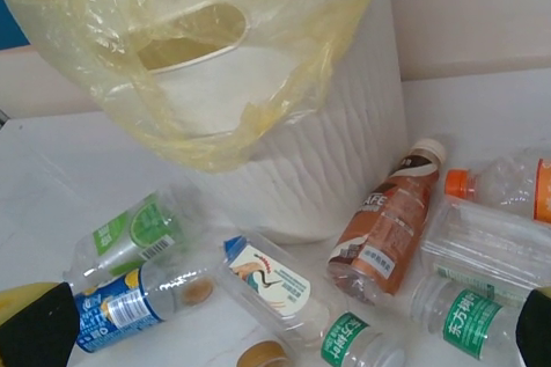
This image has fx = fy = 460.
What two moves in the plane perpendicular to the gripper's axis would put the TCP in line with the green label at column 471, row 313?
12.0cm to the right, 16.7cm down
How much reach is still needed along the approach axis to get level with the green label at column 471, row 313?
15.4cm
